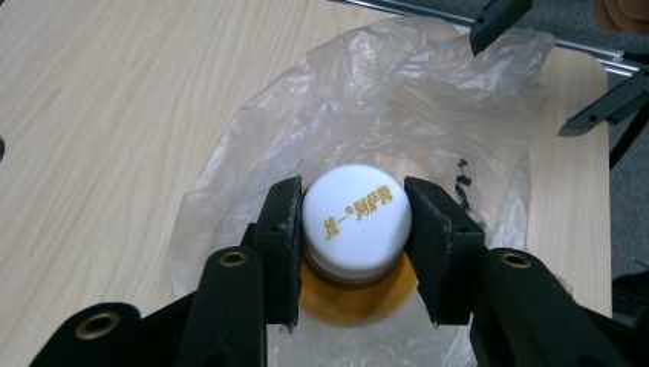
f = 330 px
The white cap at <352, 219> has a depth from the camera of 92 mm.
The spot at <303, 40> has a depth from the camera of 325 mm.
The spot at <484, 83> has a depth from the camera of 236 mm.
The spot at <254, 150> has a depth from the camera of 224 mm.
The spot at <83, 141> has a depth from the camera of 289 mm.
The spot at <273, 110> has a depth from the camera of 229 mm.
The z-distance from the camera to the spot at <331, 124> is 222 mm.
